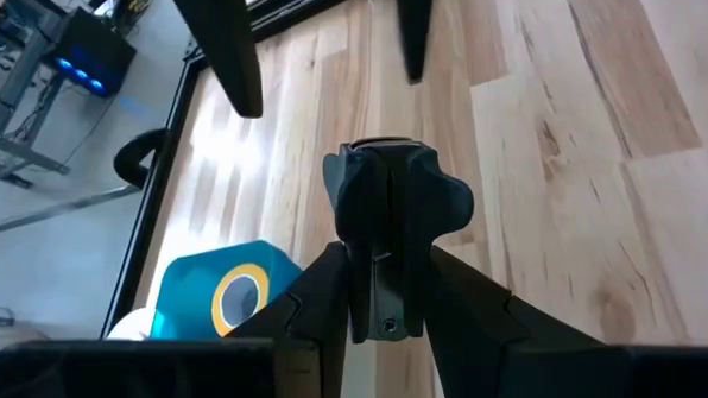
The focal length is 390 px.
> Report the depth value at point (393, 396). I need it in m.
0.263 meters.
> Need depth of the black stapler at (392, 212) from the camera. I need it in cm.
9.2 centimeters.
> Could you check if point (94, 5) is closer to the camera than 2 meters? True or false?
False.
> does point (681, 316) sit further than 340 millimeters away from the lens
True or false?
False.
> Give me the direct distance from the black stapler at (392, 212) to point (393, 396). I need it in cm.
21.8 centimeters.
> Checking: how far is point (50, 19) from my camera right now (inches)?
123.7 inches.
